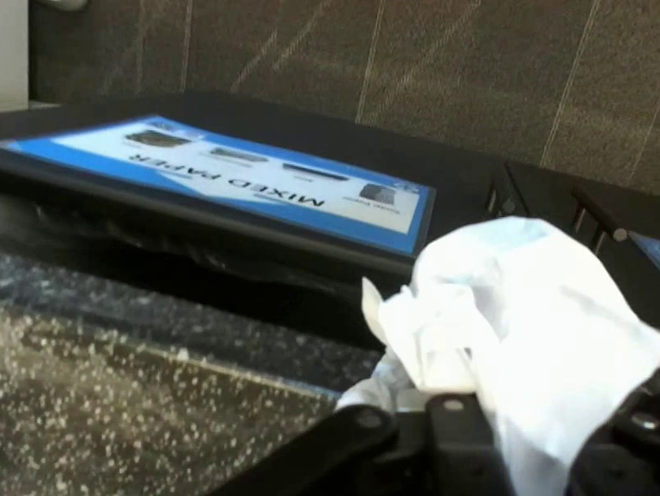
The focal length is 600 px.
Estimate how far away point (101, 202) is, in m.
0.373
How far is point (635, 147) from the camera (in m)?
0.940
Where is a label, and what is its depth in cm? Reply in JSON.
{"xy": [331, 197], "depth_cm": 45.5}
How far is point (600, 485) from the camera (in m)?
0.094
